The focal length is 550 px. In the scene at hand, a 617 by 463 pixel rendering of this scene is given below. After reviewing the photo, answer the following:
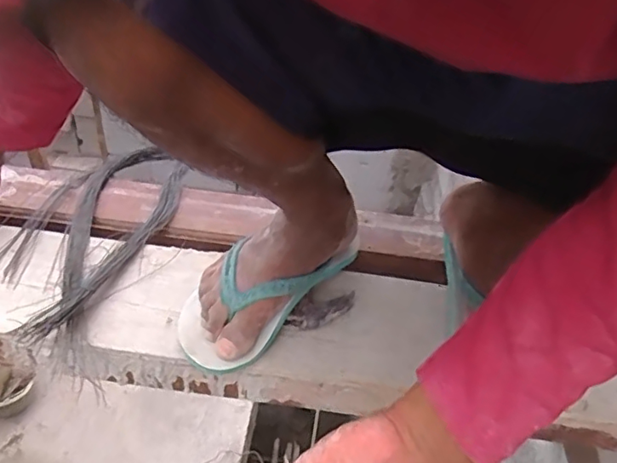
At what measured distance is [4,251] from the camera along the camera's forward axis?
62.1cm

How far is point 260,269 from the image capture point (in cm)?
55.5

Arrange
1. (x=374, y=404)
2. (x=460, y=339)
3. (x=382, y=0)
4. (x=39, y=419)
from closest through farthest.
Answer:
(x=382, y=0) → (x=460, y=339) → (x=374, y=404) → (x=39, y=419)

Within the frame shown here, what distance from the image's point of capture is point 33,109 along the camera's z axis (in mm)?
492

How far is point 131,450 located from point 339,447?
244.7cm

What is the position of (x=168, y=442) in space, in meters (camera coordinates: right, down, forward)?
(-0.665, 1.007, 2.592)

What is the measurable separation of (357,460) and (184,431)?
8.415 ft

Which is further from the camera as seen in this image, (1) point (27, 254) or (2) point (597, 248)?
(1) point (27, 254)

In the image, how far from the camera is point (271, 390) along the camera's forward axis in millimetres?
585

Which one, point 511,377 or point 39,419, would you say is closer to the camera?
point 511,377

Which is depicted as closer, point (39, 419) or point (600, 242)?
point (600, 242)

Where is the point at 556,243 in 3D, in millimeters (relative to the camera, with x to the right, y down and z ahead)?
(152, 8, 342)

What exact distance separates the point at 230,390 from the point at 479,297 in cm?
27.9

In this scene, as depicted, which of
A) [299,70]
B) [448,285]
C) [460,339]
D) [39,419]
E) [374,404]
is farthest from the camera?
[39,419]

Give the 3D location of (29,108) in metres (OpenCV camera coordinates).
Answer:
(-0.252, -0.111, 0.488)

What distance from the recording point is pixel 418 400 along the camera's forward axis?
351mm

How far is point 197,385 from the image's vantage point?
0.589m

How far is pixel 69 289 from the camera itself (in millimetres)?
578

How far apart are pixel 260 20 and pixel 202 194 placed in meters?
0.525

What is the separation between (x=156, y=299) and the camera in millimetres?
600

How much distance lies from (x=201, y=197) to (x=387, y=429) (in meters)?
0.505

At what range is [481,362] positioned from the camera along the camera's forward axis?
33.4 cm

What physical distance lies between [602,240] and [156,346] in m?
0.417
